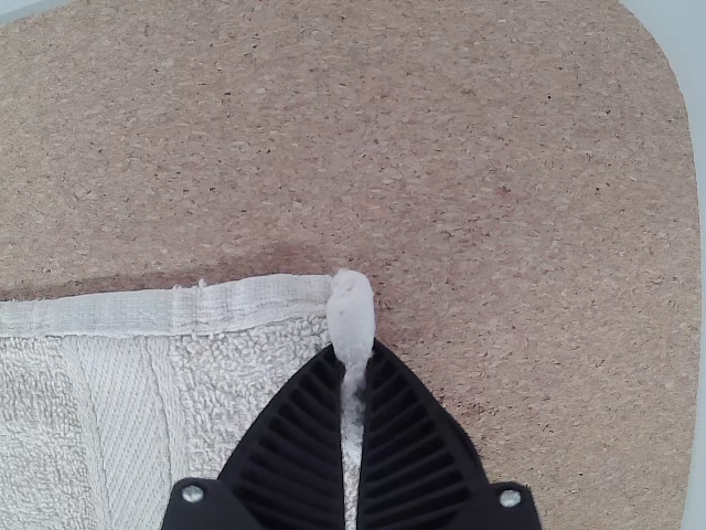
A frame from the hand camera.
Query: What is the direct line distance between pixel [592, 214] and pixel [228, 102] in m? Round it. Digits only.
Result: 0.08
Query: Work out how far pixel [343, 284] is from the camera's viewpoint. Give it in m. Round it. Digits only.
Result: 0.12
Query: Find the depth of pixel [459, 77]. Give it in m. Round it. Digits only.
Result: 0.12
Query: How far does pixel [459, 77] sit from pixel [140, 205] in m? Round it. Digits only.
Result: 0.07
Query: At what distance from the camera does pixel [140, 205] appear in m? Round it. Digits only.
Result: 0.12
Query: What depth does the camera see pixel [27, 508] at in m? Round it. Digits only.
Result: 0.13
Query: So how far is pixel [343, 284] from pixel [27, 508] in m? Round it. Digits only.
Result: 0.11
